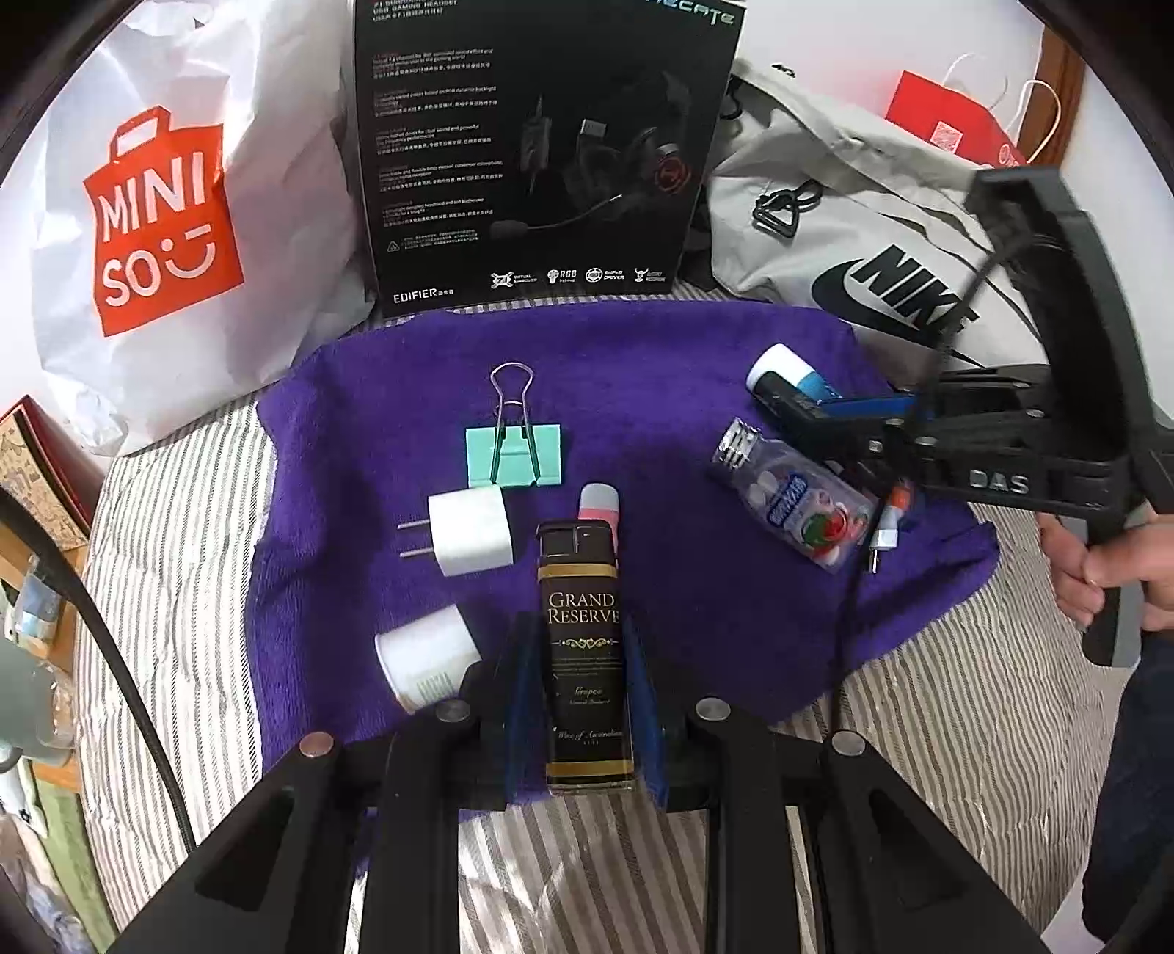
The teal binder clip and the purple towel: which of them is farther from the lens?
A: the purple towel
B: the teal binder clip

A

Of the two, the white charger plug and the black headset box, which is closest to the camera?
A: the black headset box
B: the white charger plug

B

Ranking the grey Nike bag and the white roll by distance from the camera, which comes out farther?
A: the white roll
B: the grey Nike bag

B

Estimate the distance from the camera to the black Grand Reserve lighter.
A: 112 mm
B: 179 mm

A

How much jaw opening does the black Grand Reserve lighter require?
A: 20 mm
B: 40 mm

A

